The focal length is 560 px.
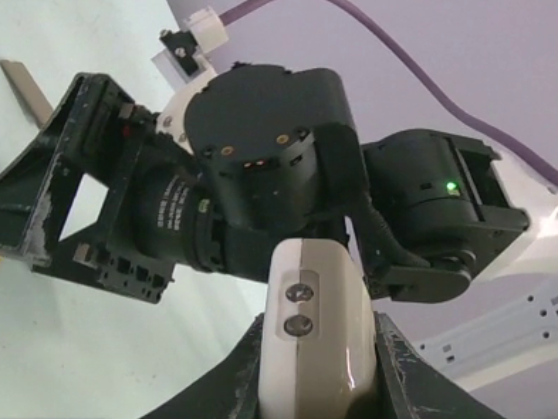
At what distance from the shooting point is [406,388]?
89mm

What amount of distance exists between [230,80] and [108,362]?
26.0 cm

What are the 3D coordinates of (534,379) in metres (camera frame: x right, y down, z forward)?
(0.387, 0.258, 0.794)

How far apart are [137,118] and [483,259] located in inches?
7.84

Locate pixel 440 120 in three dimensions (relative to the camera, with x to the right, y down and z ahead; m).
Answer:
(0.232, -0.128, 0.783)

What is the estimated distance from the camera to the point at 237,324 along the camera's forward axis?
1.994 ft

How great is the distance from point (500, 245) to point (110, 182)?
0.209 metres

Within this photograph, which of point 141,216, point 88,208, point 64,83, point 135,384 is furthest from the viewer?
point 64,83

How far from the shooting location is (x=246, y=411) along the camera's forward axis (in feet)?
0.272

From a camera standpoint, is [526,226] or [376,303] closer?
[526,226]

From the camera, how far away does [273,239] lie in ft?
0.896

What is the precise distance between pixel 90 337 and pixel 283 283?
335 millimetres

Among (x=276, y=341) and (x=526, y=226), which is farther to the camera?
(x=526, y=226)

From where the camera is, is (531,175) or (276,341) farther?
(531,175)

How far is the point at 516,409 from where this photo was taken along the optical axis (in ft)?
2.650

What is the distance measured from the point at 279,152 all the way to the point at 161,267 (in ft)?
0.499

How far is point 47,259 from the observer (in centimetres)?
28.0

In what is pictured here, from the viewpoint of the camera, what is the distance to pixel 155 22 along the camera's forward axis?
747mm

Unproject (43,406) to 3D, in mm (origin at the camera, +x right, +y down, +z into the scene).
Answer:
(-143, 121, 344)

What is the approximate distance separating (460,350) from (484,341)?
23 millimetres

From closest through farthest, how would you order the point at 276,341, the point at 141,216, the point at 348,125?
the point at 276,341 → the point at 348,125 → the point at 141,216

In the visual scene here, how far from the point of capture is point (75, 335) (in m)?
0.393

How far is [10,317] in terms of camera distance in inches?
13.83
